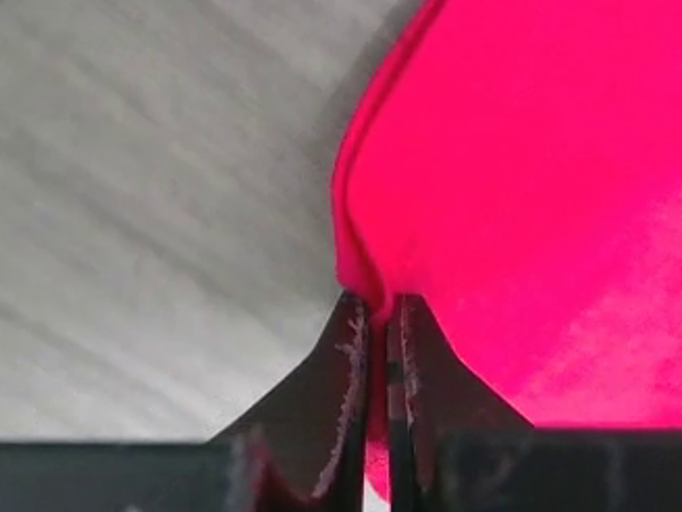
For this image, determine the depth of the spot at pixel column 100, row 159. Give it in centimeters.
13.9
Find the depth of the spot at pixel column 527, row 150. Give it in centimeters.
14.5
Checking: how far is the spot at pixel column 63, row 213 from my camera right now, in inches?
5.6
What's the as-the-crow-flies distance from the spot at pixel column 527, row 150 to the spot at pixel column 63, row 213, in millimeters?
82
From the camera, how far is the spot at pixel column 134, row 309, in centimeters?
15.2
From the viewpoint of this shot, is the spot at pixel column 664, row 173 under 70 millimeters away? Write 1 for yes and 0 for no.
0
